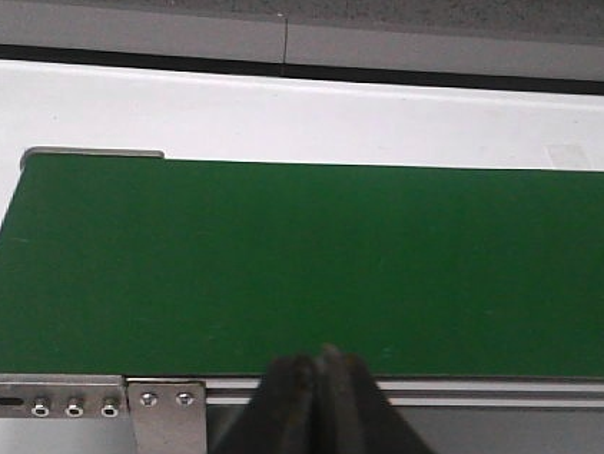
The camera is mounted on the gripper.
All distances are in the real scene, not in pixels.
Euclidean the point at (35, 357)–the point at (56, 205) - 10.0 centimetres
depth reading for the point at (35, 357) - 30.7 centimetres
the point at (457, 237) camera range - 38.0 centimetres
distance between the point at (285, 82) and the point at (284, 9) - 6.2 centimetres
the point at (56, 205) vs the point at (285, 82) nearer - the point at (56, 205)
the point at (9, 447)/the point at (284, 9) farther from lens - the point at (284, 9)
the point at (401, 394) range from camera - 31.7 centimetres
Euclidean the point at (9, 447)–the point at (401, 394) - 19.5 centimetres
